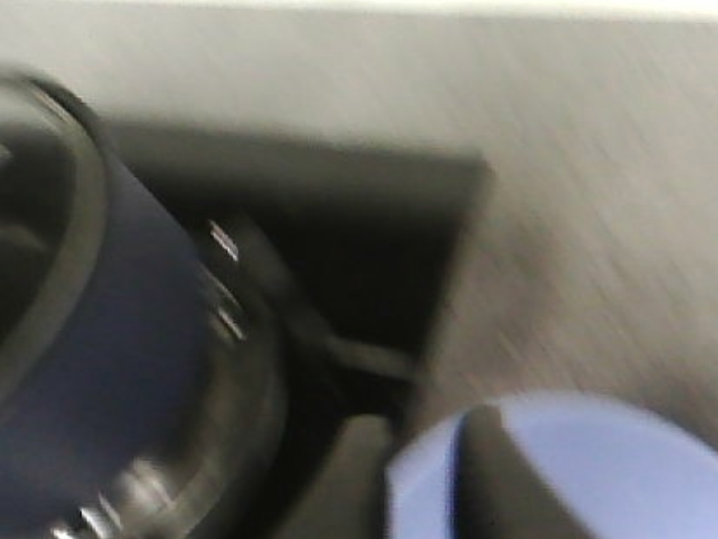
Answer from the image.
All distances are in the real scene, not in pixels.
Input: what is distance between the spot at pixel 364,412 and the spot at pixel 209,470
Roughly is fine.
Output: Straight line: 7 centimeters.
Input: Please tell me the depth of the pot at 53,350 as seen from the camera. Roughly is fine.
Output: 28 centimeters from the camera.
Input: For this image, is the spot at pixel 715,153 less than 20 centimeters away from the camera?
Output: no
Input: Out of the spot at pixel 124,534 and the spot at pixel 93,381, which is closer in?
Output: The spot at pixel 93,381 is nearer.
Input: What's the range from the camera to the spot at pixel 451,230? Roughly is fine.
Output: Close to 42 centimeters.
Input: Order the spot at pixel 364,412 and the spot at pixel 524,113 by distance to the camera: which is closest?
Output: It looks like the spot at pixel 364,412 is nearer.
